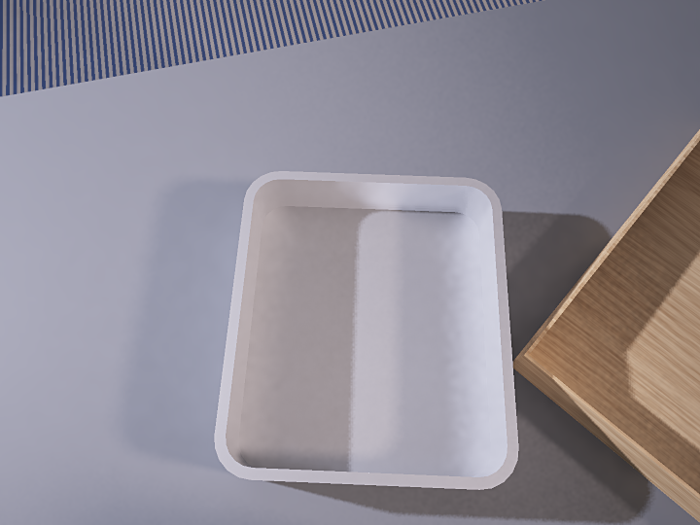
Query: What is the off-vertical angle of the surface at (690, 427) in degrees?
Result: 90°
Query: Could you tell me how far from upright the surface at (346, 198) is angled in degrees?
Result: 0°
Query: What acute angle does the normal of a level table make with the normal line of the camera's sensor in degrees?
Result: 22°
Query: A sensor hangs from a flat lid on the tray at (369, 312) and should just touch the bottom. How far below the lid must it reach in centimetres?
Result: 2.8 centimetres
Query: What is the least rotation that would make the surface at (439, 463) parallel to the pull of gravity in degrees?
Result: 90°
